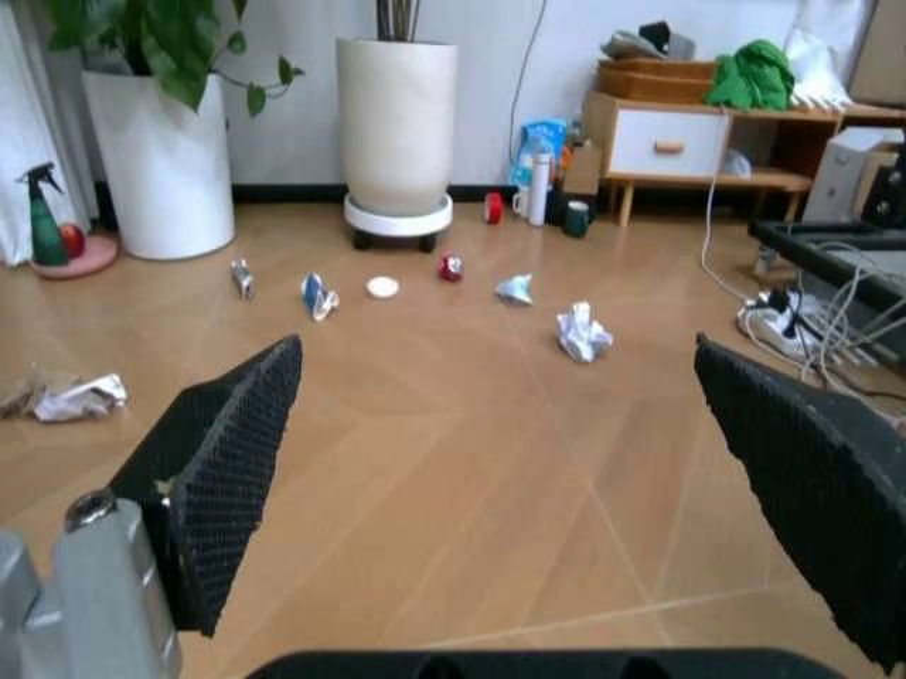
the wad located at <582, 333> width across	0.11 meters.
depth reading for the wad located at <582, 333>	1.11 meters.
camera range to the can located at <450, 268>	1.37 meters.
